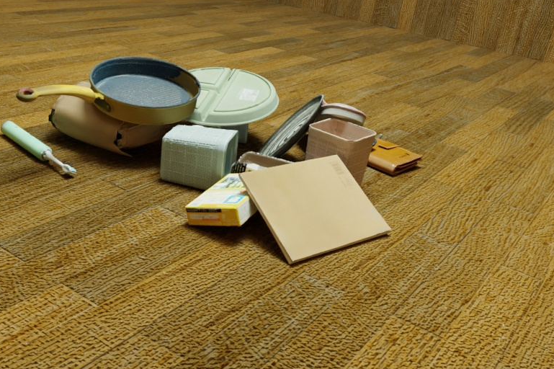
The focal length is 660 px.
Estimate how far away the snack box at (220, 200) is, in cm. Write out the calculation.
Endpoints: (185, 208), (256, 209)
Actual size: about 10.6 cm
Size in pixels = sqrt((256 - 185)^2 + (209 - 208)^2) = 71 px
Distance = focal length * actual size / size in pixels = 660 * 10.6 / 71 = 98.5 cm
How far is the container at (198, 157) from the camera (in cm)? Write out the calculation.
Endpoints: (160, 156), (237, 156)
Actual size: about 12.8 cm
Size in pixels = 237 - 160 = 77 px
Distance = focal length * actual size / size in pixels = 660 * 12.8 / 77 = 109.7 cm
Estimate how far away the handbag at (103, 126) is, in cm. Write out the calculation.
Endpoints: (51, 107), (159, 140)
Actual size: about 20.5 cm
Size in pixels = sqrt((159 - 51)^2 + (140 - 107)^2) = 113 px
Distance = focal length * actual size / size in pixels = 660 * 20.5 / 113 = 119.7 cm
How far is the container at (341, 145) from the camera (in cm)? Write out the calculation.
Endpoints: (306, 138), (368, 157)
Actual size: about 11.1 cm
Size in pixels = sqrt((368 - 306)^2 + (157 - 138)^2) = 65 px
Distance = focal length * actual size / size in pixels = 660 * 11.1 / 65 = 112.7 cm
